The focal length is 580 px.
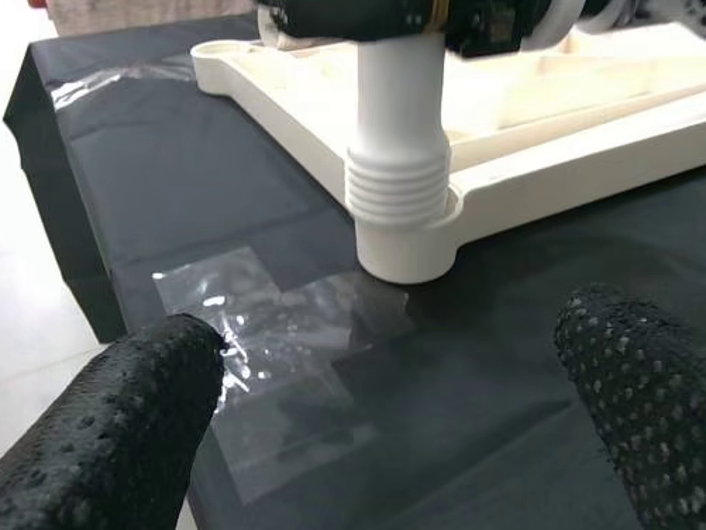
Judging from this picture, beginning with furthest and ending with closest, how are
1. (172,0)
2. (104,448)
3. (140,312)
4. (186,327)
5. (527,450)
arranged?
(172,0)
(140,312)
(527,450)
(186,327)
(104,448)

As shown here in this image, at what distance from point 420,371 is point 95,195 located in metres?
0.28

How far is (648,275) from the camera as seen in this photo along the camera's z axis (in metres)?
0.31

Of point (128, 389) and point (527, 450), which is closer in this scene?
point (128, 389)

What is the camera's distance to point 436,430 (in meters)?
0.24

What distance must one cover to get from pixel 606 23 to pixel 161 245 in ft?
0.90

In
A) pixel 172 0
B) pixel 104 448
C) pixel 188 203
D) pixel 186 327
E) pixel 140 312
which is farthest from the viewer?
pixel 172 0

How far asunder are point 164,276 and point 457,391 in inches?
7.18

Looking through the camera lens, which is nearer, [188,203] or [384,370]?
[384,370]

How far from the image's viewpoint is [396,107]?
243 mm

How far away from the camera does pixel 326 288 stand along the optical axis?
31.5 centimetres

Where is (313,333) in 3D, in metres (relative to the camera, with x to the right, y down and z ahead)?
(-0.020, 0.034, 0.286)

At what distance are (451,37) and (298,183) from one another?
21.3 centimetres

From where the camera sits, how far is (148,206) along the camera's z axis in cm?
40.2

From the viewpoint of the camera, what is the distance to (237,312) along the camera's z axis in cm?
30.4

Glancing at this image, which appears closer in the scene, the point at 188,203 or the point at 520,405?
the point at 520,405

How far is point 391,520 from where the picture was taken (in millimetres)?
206

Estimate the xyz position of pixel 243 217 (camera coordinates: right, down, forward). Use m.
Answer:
(-0.074, -0.032, 0.385)

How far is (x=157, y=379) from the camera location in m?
0.07

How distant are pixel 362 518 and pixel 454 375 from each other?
0.08 metres

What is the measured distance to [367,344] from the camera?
0.28m

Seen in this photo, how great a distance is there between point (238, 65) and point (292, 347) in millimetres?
351

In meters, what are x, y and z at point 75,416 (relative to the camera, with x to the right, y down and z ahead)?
(-0.032, 0.017, 0.065)
